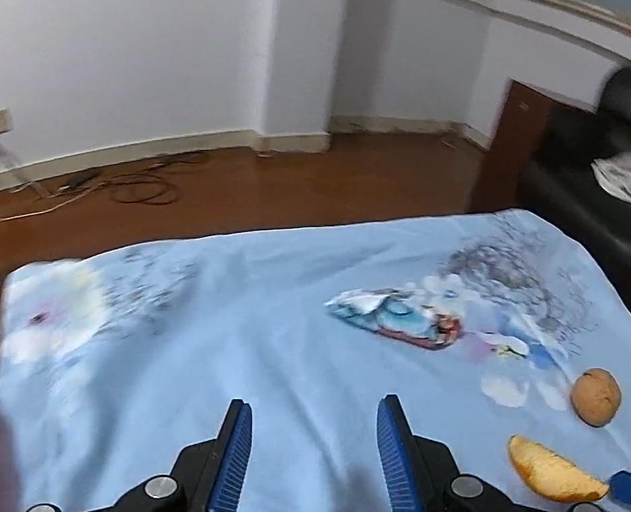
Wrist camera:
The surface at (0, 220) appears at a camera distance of 110.9 cm.
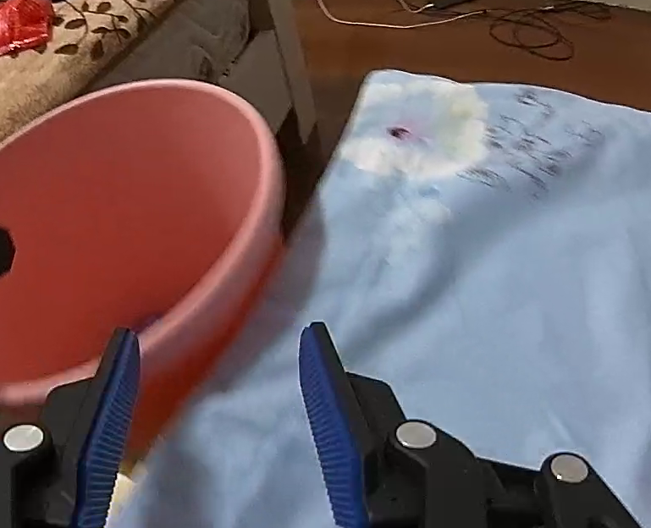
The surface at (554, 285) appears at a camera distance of 21.8 cm.
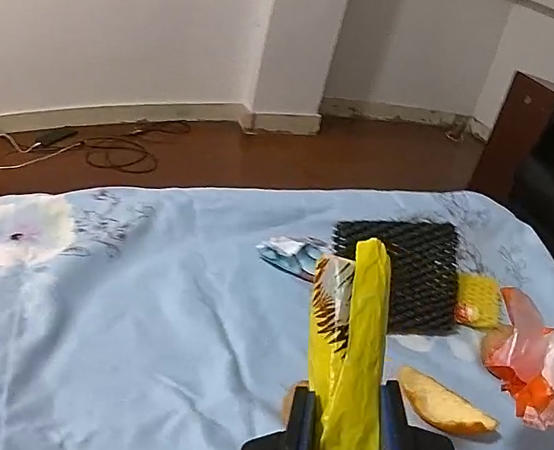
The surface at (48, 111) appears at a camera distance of 151.3 cm.
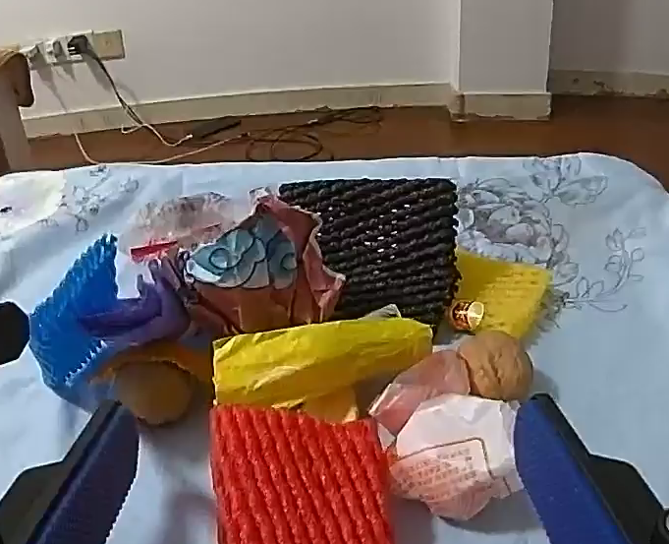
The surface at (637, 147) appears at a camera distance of 155.6 cm.
